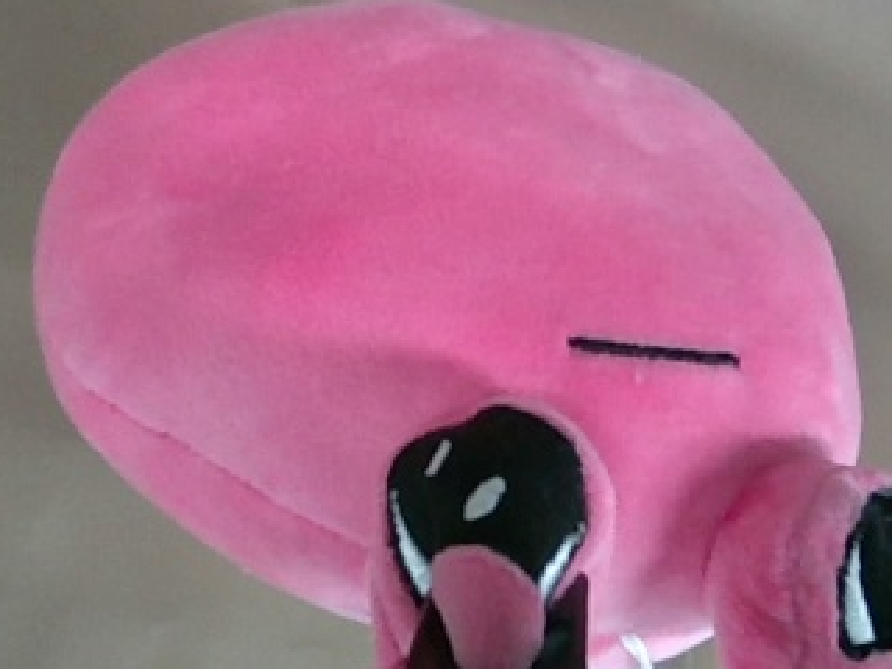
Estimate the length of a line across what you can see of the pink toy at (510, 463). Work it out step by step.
Physical size ≈ 11.8 cm
Endpoints: (357, 618), (787, 184)
Apparent size = √((787 − 357)² + (618 − 184)²) = 611 px
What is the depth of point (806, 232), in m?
0.217
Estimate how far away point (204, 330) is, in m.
0.192
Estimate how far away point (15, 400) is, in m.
0.573
